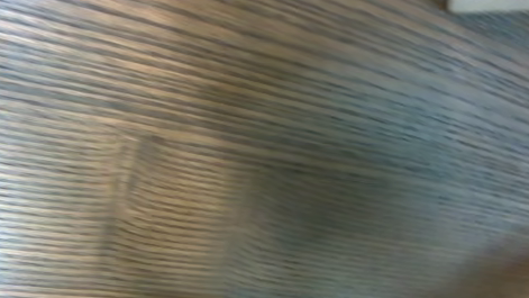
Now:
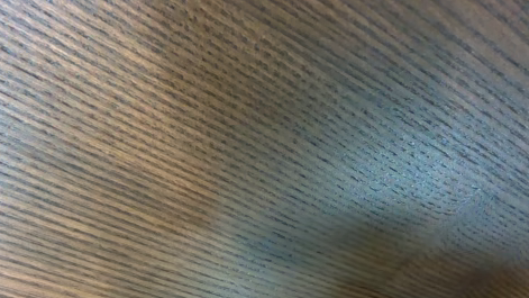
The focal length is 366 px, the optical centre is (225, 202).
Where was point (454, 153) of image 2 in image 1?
[48, 98]
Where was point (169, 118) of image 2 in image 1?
out of view
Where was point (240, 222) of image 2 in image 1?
out of view
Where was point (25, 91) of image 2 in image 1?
out of view
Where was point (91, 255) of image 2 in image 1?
out of view
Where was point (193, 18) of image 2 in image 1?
out of view
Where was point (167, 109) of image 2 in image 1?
out of view
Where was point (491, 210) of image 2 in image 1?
[167, 156]
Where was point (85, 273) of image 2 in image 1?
out of view
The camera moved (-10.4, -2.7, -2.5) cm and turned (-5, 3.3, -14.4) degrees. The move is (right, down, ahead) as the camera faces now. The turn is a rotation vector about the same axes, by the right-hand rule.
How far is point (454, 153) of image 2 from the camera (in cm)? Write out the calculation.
In image 1: (48, 98)
Lens distortion: small
Corrected for the turn = (48, 98) rotated by (5, -3.3, 14.4) degrees = (53, 12)
Disparity in x = 53 - 454 = -401 px
Pixels from centre = 53 - 225 = -172 px
Depth = (focal length * move right - pixels from centre * move ahead) / disparity = (366 * (-10.4) - (-172) * (-2.5)) / (-401) = (-3806.4 - 430) / (-401) = -4236.4 / (-401) = 10.6 cm
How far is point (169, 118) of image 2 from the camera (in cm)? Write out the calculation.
In image 1: out of view, so can't triangulate
Depth by eye: about 8.7 cm
